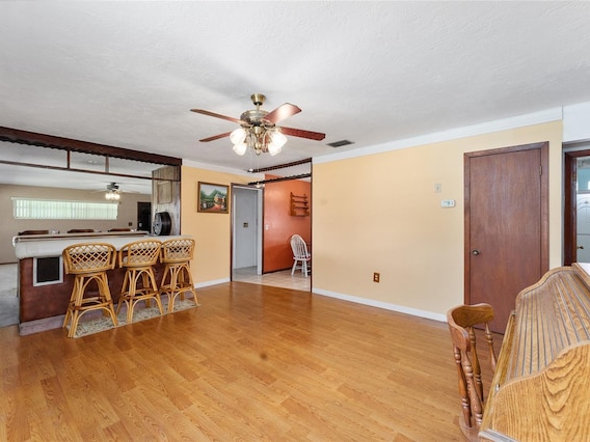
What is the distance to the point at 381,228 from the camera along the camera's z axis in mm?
3890

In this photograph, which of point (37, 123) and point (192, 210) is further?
point (192, 210)

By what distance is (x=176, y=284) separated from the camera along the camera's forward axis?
3.80 m

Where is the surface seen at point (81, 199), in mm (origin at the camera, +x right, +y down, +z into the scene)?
(-6891, -680, 8787)

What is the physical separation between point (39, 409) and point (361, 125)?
359cm

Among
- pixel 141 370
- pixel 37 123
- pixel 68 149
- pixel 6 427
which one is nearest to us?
pixel 6 427

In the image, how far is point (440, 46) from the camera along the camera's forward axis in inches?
67.0

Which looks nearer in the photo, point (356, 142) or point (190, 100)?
point (190, 100)

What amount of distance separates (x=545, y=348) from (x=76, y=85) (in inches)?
125

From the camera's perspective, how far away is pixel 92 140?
3.65 metres

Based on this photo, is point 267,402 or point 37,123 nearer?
point 267,402

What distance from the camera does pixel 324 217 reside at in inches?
180

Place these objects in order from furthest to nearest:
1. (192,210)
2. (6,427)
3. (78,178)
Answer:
(78,178)
(192,210)
(6,427)

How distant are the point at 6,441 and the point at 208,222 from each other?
12.5 ft

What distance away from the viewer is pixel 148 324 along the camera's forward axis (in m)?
3.22

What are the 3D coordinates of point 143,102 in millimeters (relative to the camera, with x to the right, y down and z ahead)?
(-1372, -1077, 2477)

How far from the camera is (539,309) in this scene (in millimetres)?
1246

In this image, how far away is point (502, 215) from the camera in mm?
3001

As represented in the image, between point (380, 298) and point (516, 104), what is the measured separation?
8.79 ft

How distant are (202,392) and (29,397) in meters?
1.16

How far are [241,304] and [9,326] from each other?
2648mm

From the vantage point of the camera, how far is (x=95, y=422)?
164 cm

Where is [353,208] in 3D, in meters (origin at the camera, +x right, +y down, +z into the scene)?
(0.89, -0.19, 4.19)
